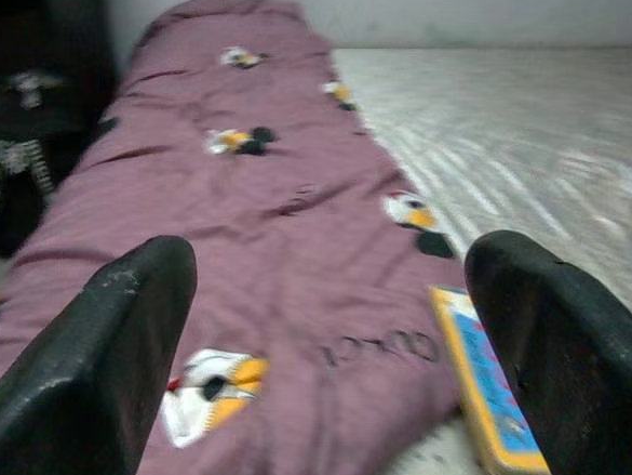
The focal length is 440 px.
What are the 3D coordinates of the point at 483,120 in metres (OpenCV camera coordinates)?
(0.328, -0.229, 0.862)

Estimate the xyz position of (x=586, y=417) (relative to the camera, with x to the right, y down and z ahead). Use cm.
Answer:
(3.9, 2.6, 6.5)

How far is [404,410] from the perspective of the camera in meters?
0.29

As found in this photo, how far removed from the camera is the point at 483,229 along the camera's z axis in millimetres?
553

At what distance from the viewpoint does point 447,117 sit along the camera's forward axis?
0.87 meters

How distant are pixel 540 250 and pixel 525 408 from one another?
3.0cm

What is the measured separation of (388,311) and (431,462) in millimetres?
113

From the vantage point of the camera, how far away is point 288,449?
238 millimetres

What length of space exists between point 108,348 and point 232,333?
305mm

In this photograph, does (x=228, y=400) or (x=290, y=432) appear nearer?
(x=290, y=432)

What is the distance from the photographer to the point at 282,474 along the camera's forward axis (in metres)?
0.23

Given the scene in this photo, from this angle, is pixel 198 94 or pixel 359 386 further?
pixel 198 94

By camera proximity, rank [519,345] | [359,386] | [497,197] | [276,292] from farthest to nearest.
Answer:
[497,197]
[276,292]
[359,386]
[519,345]

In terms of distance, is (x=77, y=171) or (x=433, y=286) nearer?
(x=433, y=286)

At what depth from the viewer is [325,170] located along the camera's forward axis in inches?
24.09

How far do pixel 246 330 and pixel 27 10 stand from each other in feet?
2.97

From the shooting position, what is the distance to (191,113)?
2.599 feet

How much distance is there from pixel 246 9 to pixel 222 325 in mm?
1076

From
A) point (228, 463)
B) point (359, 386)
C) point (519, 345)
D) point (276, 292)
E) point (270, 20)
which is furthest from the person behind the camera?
point (270, 20)

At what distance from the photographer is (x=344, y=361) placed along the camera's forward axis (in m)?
0.31

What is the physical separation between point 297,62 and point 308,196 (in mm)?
610

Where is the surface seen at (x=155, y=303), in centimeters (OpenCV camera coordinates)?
(-2.8, 1.2, 7.7)

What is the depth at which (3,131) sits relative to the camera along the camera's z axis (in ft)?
3.03
